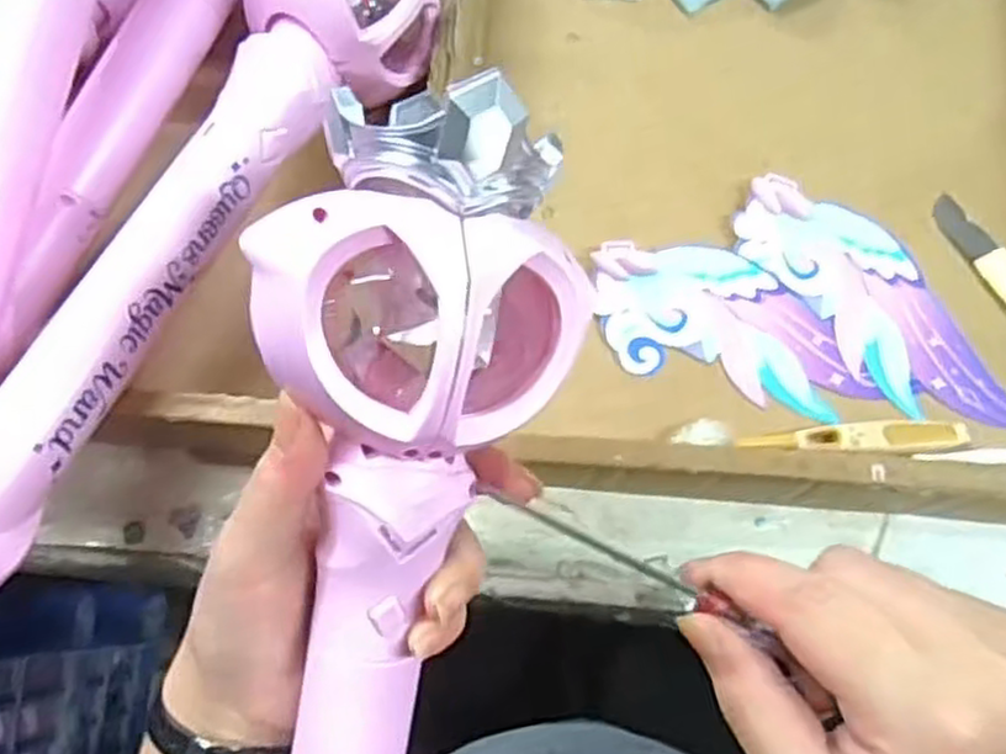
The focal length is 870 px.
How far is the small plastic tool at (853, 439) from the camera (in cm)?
41.0
